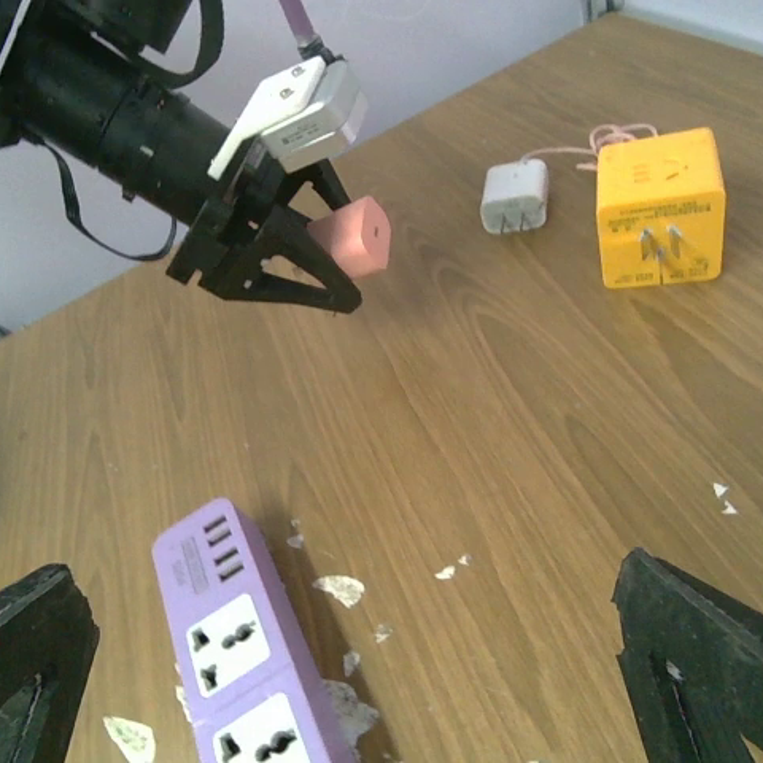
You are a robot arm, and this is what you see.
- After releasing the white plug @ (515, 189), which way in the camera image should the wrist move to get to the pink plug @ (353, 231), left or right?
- left
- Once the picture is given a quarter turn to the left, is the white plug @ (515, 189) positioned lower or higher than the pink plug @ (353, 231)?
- higher
